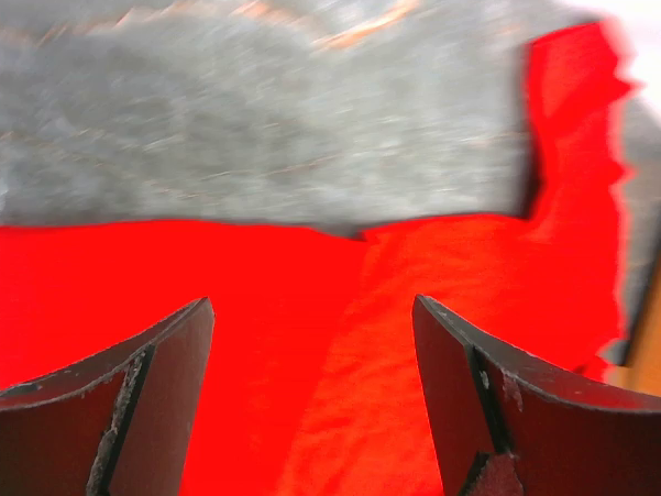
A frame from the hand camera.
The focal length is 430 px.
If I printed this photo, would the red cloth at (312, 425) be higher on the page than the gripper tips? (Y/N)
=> N
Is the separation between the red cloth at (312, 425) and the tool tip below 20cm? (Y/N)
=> Y
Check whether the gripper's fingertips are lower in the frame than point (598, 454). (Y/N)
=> N
